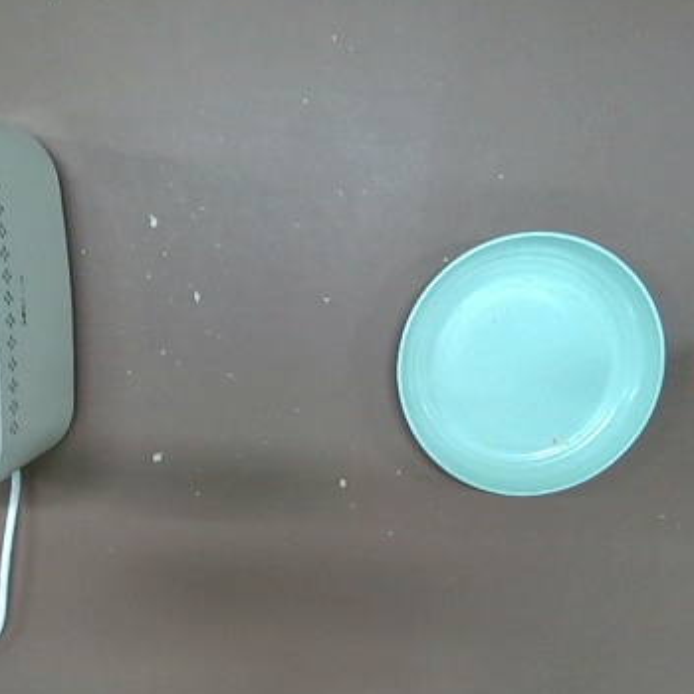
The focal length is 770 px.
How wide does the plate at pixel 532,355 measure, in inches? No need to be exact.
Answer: I'd estimate 8 inches.
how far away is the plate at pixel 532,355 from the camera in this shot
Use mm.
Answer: The depth is 589 millimeters.
